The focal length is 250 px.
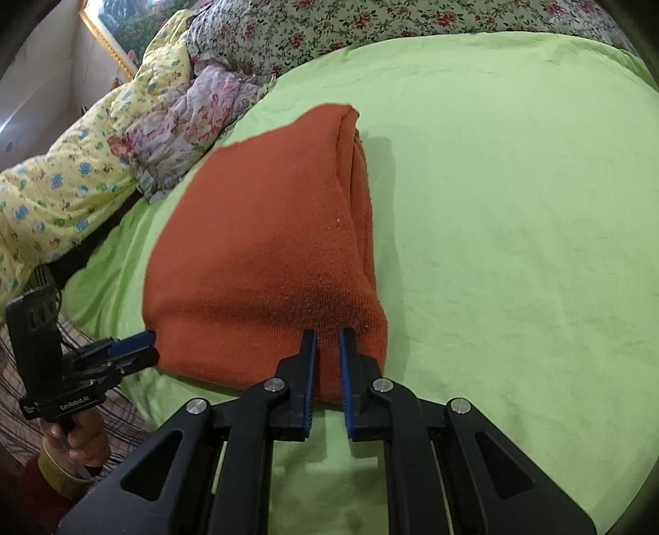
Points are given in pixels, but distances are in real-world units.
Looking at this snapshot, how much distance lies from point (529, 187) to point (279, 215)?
171 mm

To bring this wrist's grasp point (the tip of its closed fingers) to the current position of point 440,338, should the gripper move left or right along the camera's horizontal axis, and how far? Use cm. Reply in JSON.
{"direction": "right", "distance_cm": 5.5}

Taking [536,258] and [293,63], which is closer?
[536,258]

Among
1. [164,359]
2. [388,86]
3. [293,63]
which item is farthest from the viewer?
[293,63]

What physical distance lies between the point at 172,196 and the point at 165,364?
0.410 m

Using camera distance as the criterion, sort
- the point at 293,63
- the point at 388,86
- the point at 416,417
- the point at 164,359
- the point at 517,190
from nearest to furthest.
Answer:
the point at 416,417 → the point at 517,190 → the point at 164,359 → the point at 388,86 → the point at 293,63

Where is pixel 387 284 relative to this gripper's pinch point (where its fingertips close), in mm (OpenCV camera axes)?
(34, -31, 14)

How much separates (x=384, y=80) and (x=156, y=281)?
393 millimetres

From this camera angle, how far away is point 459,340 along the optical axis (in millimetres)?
108

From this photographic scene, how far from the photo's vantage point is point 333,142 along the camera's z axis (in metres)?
0.173

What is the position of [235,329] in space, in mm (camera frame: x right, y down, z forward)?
(-52, 31, 138)

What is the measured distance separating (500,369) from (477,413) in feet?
0.145

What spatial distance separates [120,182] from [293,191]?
0.518m

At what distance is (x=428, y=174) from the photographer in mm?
173

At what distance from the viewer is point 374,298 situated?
0.383ft

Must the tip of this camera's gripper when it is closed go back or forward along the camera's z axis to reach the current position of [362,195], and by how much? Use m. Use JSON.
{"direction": "forward", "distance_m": 0.032}

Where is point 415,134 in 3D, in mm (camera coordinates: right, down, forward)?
(85, -132, 204)

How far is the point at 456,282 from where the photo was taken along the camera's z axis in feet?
0.406

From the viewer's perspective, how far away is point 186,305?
0.520 ft

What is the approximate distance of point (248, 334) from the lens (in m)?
0.133

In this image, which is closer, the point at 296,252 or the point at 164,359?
the point at 296,252

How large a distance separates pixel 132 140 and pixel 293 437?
0.664 meters

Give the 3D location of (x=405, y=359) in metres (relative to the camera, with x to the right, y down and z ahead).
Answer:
(0.039, 0.041, 0.116)

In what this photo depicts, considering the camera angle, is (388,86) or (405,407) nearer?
(405,407)

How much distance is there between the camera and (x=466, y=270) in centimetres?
12.4

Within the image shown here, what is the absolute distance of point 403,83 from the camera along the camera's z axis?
26.8 centimetres

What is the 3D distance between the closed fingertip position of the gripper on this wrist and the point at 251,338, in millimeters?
42
